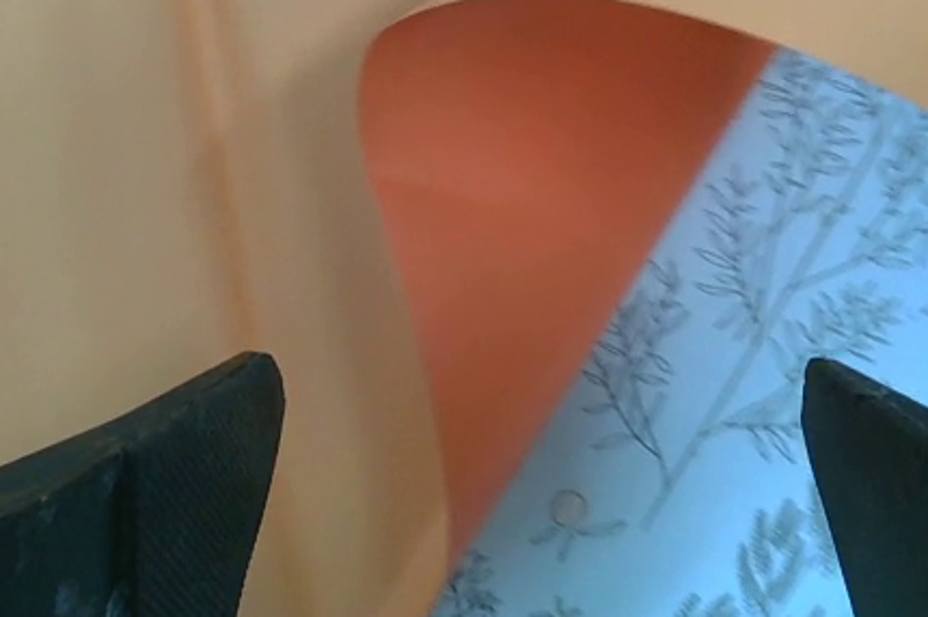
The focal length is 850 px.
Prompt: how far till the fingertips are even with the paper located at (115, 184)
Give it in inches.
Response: 2.7 inches

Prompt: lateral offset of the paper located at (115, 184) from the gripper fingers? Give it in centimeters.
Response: Left by 10.7 centimeters

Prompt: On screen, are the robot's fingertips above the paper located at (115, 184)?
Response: No

